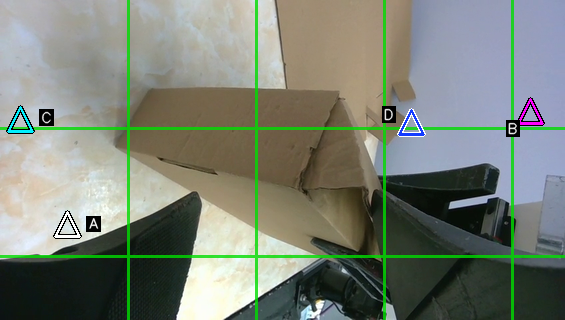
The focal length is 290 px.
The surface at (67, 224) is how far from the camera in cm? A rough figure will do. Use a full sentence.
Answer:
From where the picture was taken, the surface at (67, 224) is about 22 centimetres away.
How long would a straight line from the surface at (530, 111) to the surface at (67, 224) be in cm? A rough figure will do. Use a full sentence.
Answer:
The surface at (530, 111) and the surface at (67, 224) sit about 87 centimetres from each other.
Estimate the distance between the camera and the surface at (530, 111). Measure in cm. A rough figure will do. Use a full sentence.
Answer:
The surface at (530, 111) lies at roughly 66 centimetres from the camera.
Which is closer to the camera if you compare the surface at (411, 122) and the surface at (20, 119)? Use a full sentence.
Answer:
From the camera's viewpoint, the closer of the surface at (411, 122) and the surface at (20, 119) is the surface at (20, 119).
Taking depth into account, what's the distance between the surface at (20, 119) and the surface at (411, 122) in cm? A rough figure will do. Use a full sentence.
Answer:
Taking depth into account, the surface at (20, 119) and the surface at (411, 122) are 82 centimetres apart.
